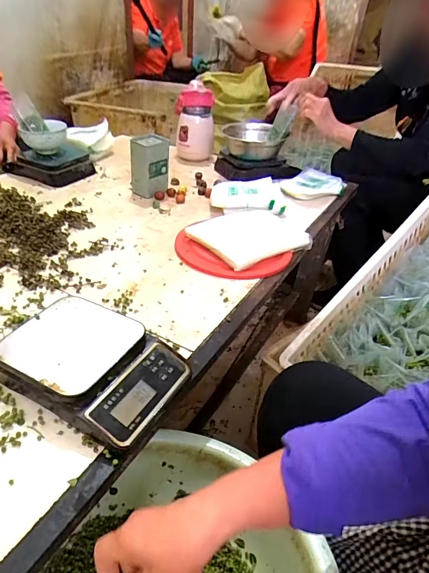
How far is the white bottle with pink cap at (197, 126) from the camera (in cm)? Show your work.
Opposite edges: (194, 79), (194, 161)
Actual size ~ 24.2 cm
Apparent size = 161 - 79 = 82 px
Focal length ~ 380 px
Depth = focal length * actual size / apparent size = 380 * 24.2 / 82 = 112.1 cm
